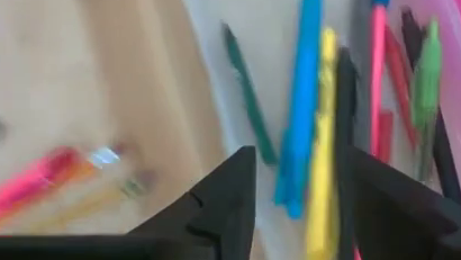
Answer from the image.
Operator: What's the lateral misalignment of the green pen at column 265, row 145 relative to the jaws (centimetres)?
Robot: Left by 1.0 centimetres
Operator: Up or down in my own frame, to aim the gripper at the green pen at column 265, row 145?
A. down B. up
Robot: A. down
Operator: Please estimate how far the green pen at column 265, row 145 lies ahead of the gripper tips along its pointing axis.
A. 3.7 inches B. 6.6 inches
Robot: A. 3.7 inches
